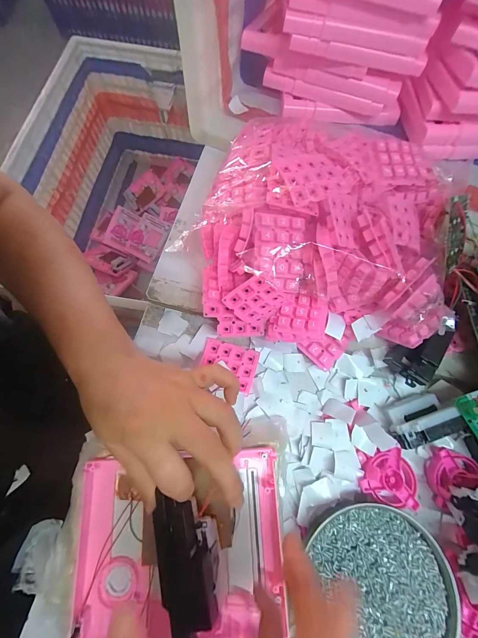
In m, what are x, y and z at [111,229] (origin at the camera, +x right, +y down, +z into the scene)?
(-0.469, -0.331, 1.015)

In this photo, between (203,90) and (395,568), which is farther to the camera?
(203,90)

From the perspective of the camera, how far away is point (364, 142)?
295mm

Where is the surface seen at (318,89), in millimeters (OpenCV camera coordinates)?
(105, -303, 363)

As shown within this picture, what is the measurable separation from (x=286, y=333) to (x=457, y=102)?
1.051 feet

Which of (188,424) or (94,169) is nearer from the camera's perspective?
(188,424)

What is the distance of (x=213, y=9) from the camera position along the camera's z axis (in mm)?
280

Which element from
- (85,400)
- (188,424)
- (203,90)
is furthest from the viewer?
(203,90)

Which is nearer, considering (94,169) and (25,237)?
(25,237)

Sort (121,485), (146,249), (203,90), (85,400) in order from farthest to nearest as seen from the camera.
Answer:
1. (146,249)
2. (203,90)
3. (121,485)
4. (85,400)

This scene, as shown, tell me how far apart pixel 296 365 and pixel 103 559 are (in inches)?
9.44

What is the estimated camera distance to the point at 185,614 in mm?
189

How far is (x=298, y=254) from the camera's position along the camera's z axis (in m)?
0.26

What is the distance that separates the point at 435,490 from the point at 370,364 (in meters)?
0.13

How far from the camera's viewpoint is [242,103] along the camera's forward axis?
1.278 ft

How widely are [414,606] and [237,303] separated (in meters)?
0.31

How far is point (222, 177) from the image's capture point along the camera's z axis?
0.948ft

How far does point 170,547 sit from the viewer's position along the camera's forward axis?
203 mm

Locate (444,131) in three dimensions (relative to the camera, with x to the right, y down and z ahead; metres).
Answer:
(0.260, -0.237, 0.348)

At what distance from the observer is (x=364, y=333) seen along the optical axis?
292mm

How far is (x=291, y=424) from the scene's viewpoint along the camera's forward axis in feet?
0.94

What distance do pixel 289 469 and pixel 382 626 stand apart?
0.14 m

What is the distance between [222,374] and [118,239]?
96.2cm
